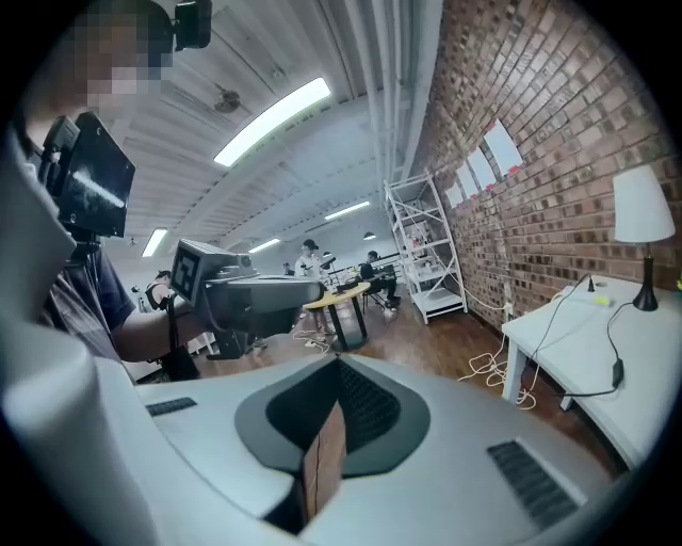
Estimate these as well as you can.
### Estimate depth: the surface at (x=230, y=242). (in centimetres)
Roughly 389.3 centimetres

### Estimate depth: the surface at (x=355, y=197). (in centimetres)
Roughly 413.6 centimetres

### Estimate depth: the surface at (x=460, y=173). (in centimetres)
Roughly 109.8 centimetres

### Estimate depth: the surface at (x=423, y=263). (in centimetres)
Roughly 207.5 centimetres

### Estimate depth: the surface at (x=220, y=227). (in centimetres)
Roughly 334.5 centimetres

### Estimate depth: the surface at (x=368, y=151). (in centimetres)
Roughly 250.4 centimetres

